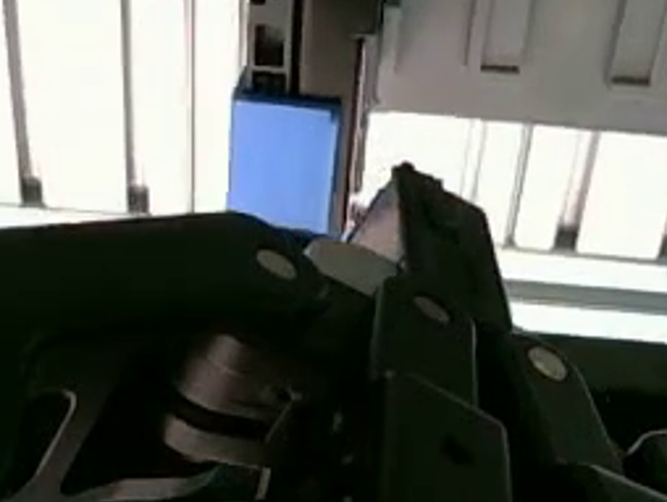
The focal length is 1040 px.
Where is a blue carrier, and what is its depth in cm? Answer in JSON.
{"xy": [282, 148], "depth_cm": 20.2}
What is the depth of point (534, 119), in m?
0.352
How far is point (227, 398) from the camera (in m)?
0.110
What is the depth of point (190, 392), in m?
0.109
